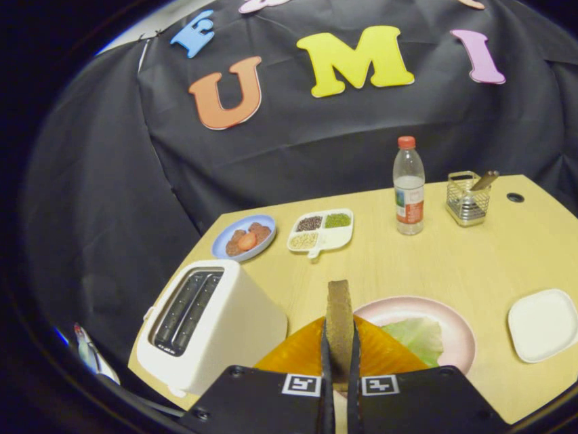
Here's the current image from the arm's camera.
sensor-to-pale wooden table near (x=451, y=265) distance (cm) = 31.1
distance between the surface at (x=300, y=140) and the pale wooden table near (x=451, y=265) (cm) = 65.2
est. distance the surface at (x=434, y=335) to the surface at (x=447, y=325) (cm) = 2.8
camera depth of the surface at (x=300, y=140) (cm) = 73.9
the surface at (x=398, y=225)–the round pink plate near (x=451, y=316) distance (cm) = 27.4
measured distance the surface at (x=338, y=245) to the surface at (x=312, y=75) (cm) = 65.5
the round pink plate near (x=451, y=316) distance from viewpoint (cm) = 21.0
